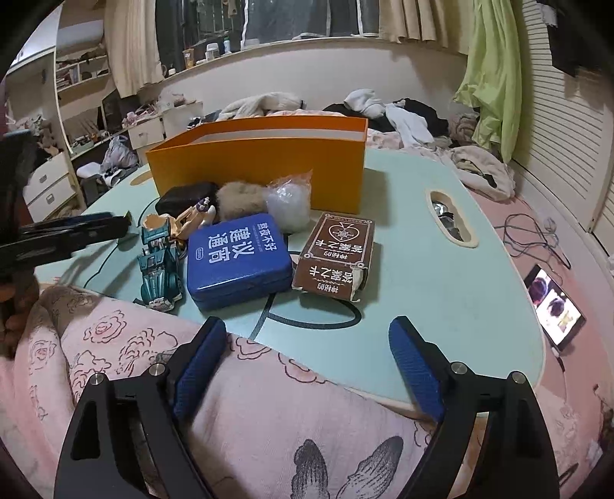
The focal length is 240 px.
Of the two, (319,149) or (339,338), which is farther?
(319,149)

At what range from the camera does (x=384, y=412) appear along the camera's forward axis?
0.258 feet

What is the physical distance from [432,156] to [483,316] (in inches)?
32.57

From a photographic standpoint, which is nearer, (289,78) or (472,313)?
(472,313)

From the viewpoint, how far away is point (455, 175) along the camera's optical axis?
279 mm

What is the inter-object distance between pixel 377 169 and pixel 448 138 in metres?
1.00

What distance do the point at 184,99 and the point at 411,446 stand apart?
1.87 metres

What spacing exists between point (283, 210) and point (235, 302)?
2.99 inches

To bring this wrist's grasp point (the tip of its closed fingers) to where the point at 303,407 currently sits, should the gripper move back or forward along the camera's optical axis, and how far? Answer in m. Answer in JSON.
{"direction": "back", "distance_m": 0.052}

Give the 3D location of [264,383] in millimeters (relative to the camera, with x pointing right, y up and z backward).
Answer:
(-17, -51, -85)

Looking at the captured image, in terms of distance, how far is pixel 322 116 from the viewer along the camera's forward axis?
253 mm

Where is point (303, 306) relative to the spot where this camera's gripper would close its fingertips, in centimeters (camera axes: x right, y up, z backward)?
(-0.3, 0.8, -0.5)

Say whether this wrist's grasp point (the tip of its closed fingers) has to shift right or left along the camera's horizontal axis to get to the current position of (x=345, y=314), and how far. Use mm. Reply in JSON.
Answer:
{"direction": "right", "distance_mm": 21}

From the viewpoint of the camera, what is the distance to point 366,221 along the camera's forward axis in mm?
162

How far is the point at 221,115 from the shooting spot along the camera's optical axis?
3.543ft

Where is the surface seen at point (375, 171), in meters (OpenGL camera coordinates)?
(0.088, 0.110, -0.281)

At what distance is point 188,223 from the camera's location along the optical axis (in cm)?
16.5

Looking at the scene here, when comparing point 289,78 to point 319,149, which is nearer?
point 319,149

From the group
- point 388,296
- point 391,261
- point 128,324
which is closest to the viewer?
point 128,324

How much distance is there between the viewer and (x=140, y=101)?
1.31 meters

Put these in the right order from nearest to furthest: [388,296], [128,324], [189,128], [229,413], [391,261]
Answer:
1. [229,413]
2. [128,324]
3. [388,296]
4. [391,261]
5. [189,128]

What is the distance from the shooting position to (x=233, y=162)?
7.38 inches

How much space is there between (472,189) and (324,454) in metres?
0.81

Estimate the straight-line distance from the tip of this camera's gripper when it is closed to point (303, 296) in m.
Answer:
0.02

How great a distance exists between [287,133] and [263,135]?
3.4cm

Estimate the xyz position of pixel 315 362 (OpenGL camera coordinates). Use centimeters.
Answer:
(0.5, -5.2, -10.8)

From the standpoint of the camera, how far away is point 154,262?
0.13m
